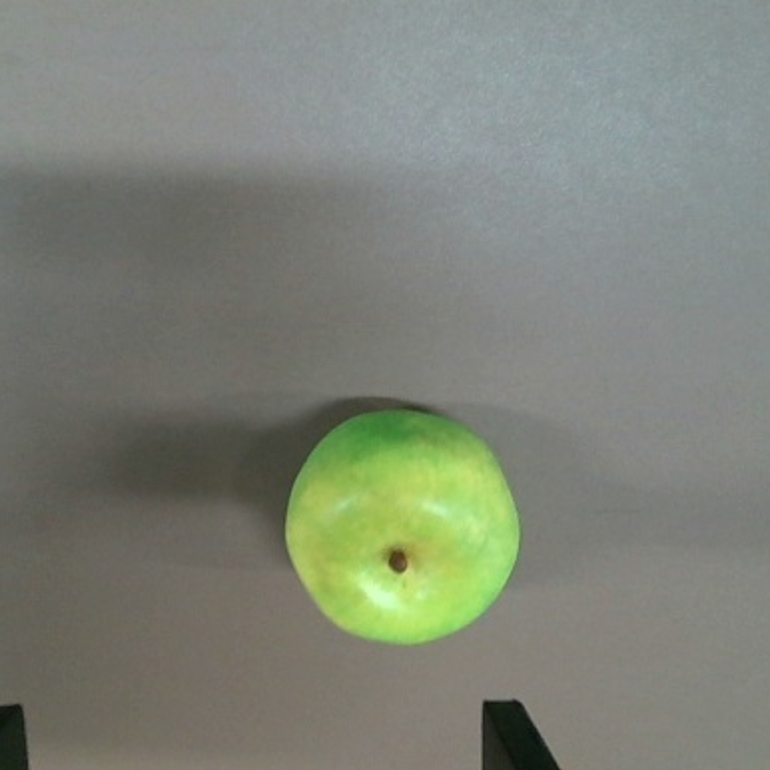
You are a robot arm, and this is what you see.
> check: width of the apple < 4 inches? (yes/no)
Yes.
